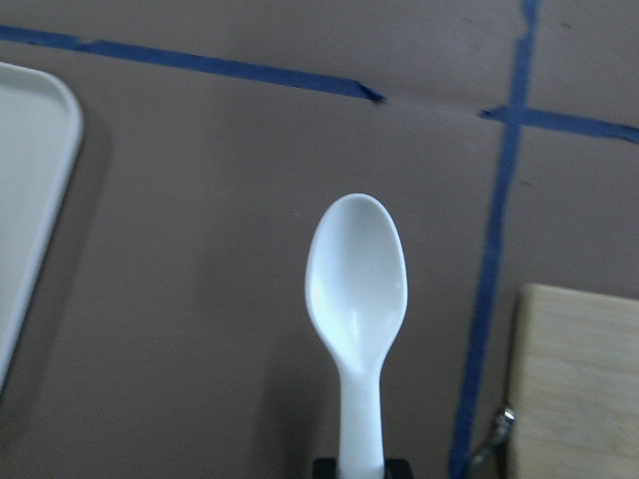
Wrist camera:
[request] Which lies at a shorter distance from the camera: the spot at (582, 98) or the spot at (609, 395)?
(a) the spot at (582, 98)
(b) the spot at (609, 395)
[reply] b
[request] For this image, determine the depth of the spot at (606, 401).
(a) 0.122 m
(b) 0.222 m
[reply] b
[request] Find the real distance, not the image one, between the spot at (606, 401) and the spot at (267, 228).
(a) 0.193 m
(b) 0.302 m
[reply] a
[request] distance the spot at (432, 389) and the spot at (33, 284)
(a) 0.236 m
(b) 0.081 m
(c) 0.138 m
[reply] a
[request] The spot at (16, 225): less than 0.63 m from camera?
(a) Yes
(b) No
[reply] a
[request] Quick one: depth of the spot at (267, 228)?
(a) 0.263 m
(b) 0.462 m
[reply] a
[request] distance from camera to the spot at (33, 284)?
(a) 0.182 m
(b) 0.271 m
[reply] b
